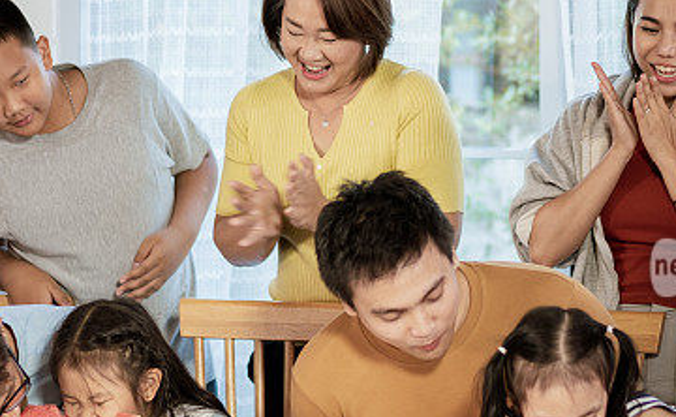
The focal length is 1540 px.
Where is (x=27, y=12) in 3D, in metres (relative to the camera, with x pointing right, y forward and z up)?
(-0.76, 3.77, 0.48)

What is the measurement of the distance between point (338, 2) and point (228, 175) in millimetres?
422

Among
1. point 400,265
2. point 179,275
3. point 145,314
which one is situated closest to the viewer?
point 400,265

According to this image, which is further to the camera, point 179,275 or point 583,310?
point 179,275

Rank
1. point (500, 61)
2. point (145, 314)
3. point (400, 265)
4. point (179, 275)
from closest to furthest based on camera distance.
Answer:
point (400, 265) → point (145, 314) → point (179, 275) → point (500, 61)

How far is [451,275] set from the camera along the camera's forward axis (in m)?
2.31

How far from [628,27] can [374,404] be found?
892mm

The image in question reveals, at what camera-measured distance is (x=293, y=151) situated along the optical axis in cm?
289

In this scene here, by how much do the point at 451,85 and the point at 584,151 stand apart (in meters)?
1.04

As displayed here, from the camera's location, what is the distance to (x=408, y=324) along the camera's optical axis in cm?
225

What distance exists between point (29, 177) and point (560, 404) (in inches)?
51.1

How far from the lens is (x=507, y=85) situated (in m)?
3.82

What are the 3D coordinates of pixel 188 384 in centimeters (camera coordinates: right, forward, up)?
(-25, 259, -30)

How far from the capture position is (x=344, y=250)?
2271 millimetres

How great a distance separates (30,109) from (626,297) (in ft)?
3.83

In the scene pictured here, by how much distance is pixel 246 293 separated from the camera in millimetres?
3798

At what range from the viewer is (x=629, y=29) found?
2839 millimetres

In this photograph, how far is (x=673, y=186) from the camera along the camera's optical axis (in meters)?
2.73

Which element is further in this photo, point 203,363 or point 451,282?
point 203,363

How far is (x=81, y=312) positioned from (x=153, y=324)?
0.40ft

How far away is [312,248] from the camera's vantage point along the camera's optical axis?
2880 mm

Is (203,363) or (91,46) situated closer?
(203,363)

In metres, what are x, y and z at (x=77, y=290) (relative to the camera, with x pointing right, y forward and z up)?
(-0.51, 3.02, -0.16)
